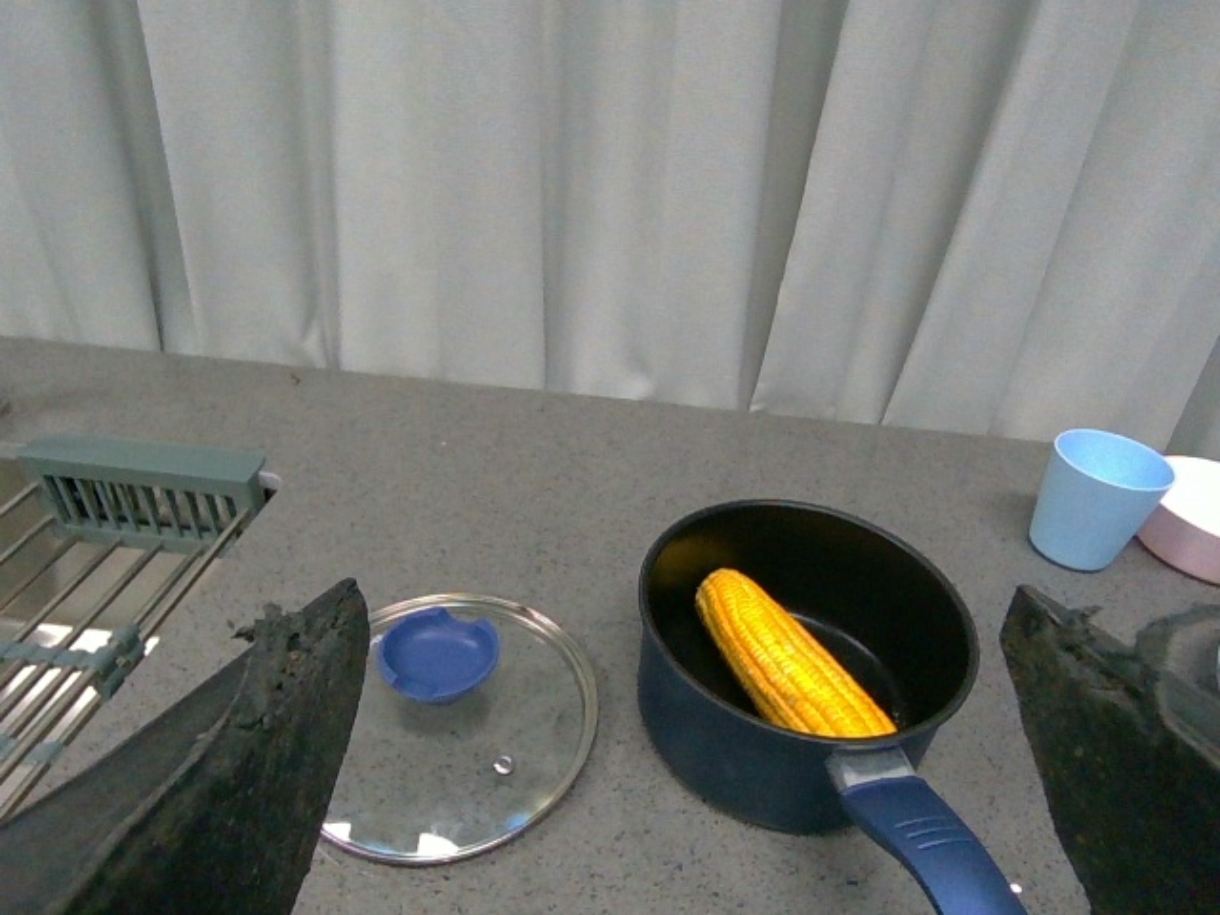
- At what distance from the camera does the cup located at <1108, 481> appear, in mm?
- 508 millimetres
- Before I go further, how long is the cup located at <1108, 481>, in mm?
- 104 millimetres
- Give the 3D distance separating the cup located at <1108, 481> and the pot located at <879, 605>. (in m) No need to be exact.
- 0.20 metres
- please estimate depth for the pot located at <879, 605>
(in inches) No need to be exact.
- 18 inches
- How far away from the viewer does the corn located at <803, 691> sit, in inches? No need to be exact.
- 14 inches
